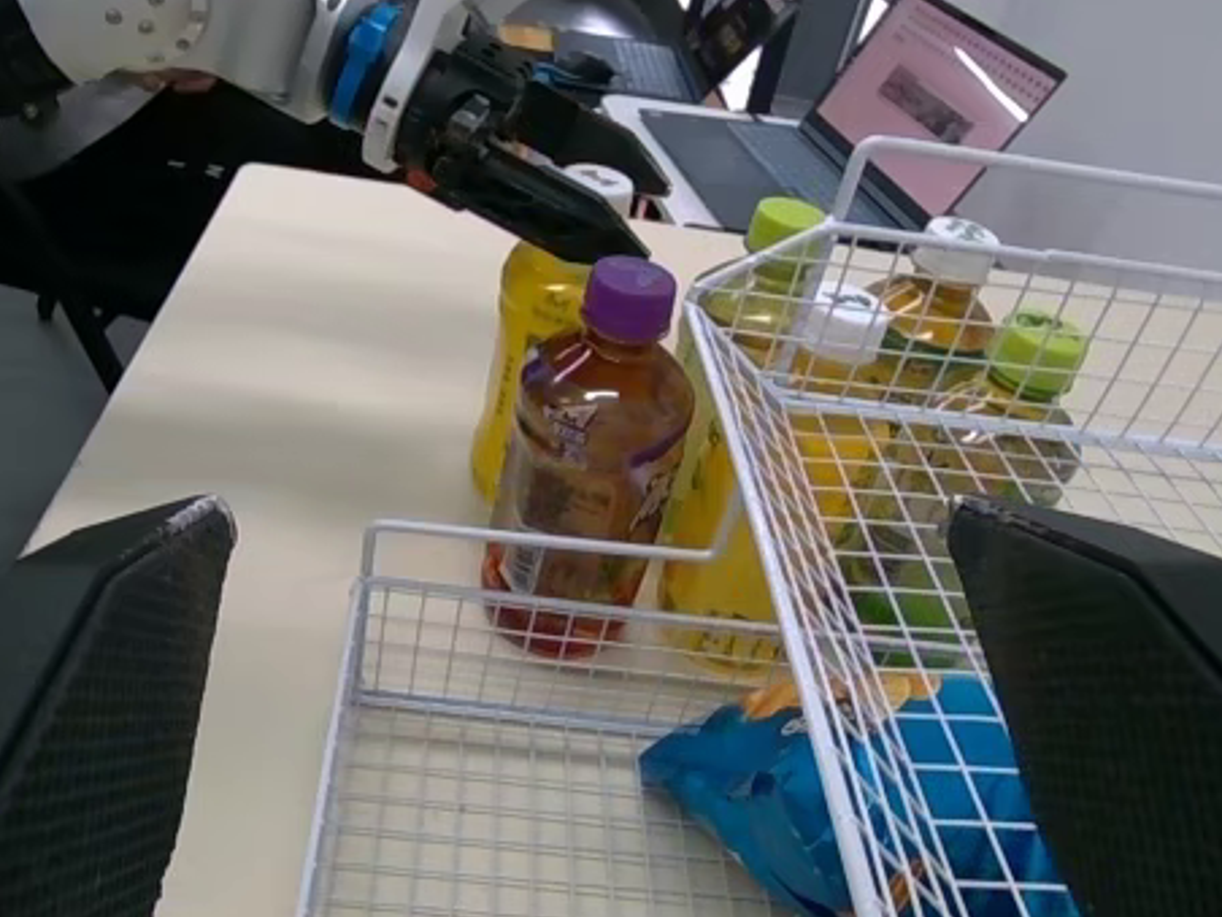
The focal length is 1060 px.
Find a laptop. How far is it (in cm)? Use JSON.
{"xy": [934, 74], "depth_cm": 116.1}
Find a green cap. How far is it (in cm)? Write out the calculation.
Position in the image: (1036, 355)
Edges: (998, 335), (1075, 374)
Size in pixels = sqrt((1075 - 998)**2 + (374 - 335)**2) = 86 px
Real size ~ 2.7 cm
Depth = focal length * real size / size in pixels = 1060 * 2.7 / 86 = 33.3 cm
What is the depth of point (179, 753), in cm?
8.7
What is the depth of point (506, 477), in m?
0.382
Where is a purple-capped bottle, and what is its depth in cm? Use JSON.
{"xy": [604, 404], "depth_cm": 34.5}
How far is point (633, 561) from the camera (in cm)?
37.6
